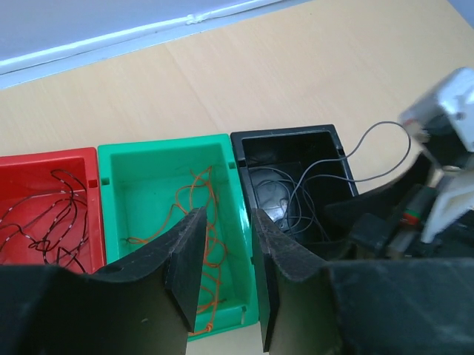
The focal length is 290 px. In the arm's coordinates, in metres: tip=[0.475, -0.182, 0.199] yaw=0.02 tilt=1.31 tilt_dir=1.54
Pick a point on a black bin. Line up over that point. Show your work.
Black bin: at (292, 133)
Spot straight below the gripper: (200, 262)
Error right in the image ≈ 0.083 m
Error up in the image ≈ 0.121 m
Image right, in the arm's axes = (cos(yaw), sin(yaw)) = (cos(0.02), sin(0.02)) = (1.000, 0.020)
Image up, in the arm's axes = (-sin(yaw), cos(yaw)) = (-0.020, 1.000)
Move = error right · image right + error up · image up = 0.083 · (1.000, 0.020) + 0.121 · (-0.020, 1.000) = (0.081, 0.123) m
Goal = tip + move = (0.475, -0.182) + (0.081, 0.123) = (0.556, -0.059) m
Length of the move = √(0.081² + 0.123²) = 0.147 m
Lined up before moving (within 0.02 m)? 0.147 ≥ 0.02, so no
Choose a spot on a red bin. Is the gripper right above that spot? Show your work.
Red bin: at (44, 157)
Spot straight below the gripper: (200, 262)
Error right in the image ≈ -0.137 m
Error up in the image ≈ 0.069 m
Image right, in the arm's axes = (cos(yaw), sin(yaw)) = (cos(0.02), sin(0.02)) = (1.000, 0.020)
Image up, in the arm's axes = (-sin(yaw), cos(yaw)) = (-0.020, 1.000)
Move = error right · image right + error up · image up = -0.137 · (1.000, 0.020) + 0.069 · (-0.020, 1.000) = (-0.138, 0.066) m
Goal = tip + move = (0.475, -0.182) + (-0.138, 0.066) = (0.337, -0.116) m
Length of the move = √((-0.138)² + 0.066²) = 0.153 m
Lined up (within 0.02 m)? 0.153 ≥ 0.02, so no
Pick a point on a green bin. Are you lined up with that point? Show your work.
Green bin: at (148, 144)
Spot straight below the gripper: (200, 262)
Error right in the image ≈ -0.057 m
Error up in the image ≈ 0.090 m
Image right, in the arm's axes = (cos(yaw), sin(yaw)) = (cos(0.02), sin(0.02)) = (1.000, 0.020)
Image up, in the arm's axes = (-sin(yaw), cos(yaw)) = (-0.020, 1.000)
Move = error right · image right + error up · image up = -0.057 · (1.000, 0.020) + 0.090 · (-0.020, 1.000) = (-0.059, 0.089) m
Goal = tip + move = (0.475, -0.182) + (-0.059, 0.089) = (0.416, -0.093) m
Length of the move = √((-0.059)² + 0.089²) = 0.107 m
Lined up (within 0.02 m)? 0.107 ≥ 0.02, so no
